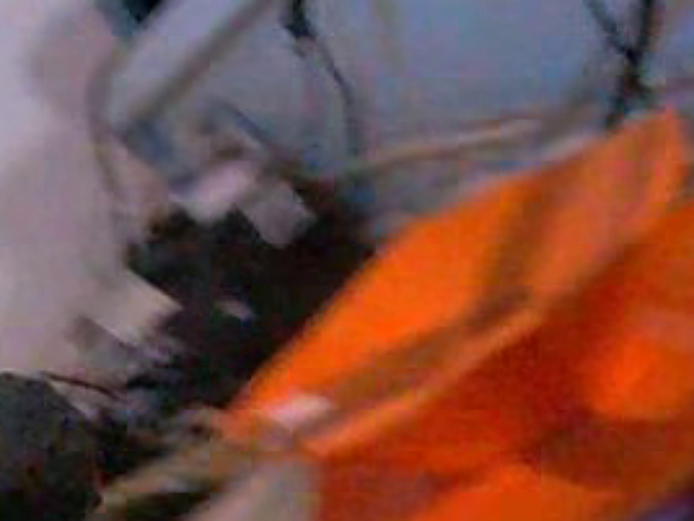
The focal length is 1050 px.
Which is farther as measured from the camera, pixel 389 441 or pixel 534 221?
pixel 534 221

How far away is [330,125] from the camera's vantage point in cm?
68.6

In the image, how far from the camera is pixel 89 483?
0.297ft

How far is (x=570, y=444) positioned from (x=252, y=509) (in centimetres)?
21.8

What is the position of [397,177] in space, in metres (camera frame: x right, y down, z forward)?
(0.031, -0.052, 0.666)

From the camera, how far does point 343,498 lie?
0.411 metres

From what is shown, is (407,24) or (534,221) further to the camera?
(407,24)

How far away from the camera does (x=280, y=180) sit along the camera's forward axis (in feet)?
2.329

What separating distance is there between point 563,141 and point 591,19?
0.222 ft

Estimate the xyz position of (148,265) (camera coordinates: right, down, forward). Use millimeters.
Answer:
(-139, 4, 726)

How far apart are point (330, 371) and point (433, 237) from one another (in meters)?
0.080

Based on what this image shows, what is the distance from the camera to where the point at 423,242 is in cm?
47.5

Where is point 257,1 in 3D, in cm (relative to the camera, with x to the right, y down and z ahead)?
(-5.5, -15.6, 64.6)

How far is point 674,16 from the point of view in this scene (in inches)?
17.75

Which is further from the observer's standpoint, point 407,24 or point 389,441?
point 407,24

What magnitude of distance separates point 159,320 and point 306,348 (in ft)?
0.930

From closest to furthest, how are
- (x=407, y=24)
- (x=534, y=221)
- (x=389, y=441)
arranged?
(x=389, y=441)
(x=534, y=221)
(x=407, y=24)

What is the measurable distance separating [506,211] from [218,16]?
302mm

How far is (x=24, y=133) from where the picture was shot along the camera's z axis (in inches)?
33.65

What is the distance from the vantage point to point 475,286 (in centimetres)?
45.1

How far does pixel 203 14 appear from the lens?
2.231 feet

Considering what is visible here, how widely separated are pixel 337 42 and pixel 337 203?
13.2 centimetres

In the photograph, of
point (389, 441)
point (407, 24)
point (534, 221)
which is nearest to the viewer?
point (389, 441)
